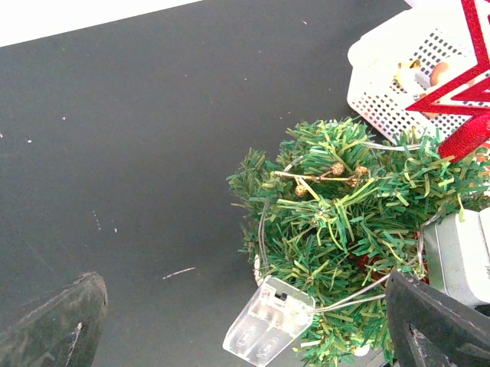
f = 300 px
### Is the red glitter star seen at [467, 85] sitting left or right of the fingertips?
right

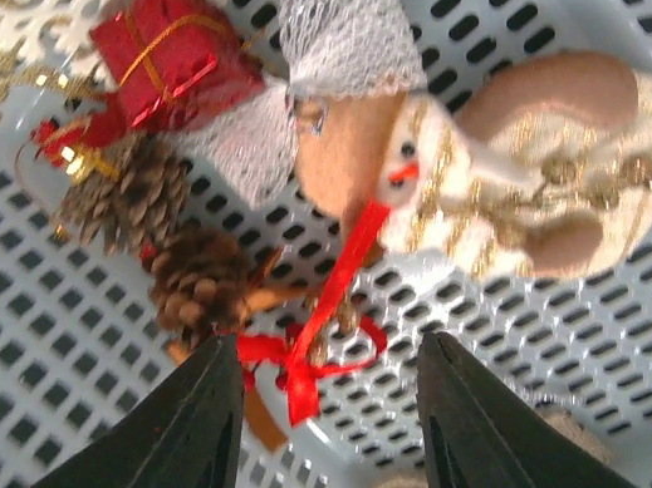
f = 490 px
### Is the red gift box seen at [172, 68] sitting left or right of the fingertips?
left

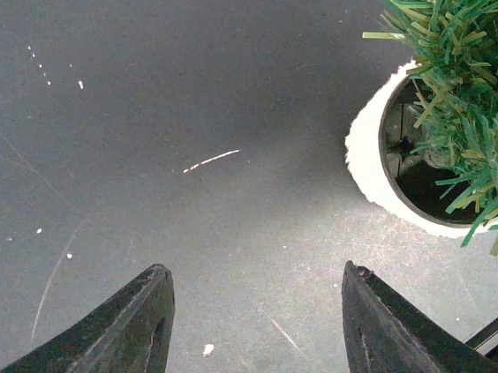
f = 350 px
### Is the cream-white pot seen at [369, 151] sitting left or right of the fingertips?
right

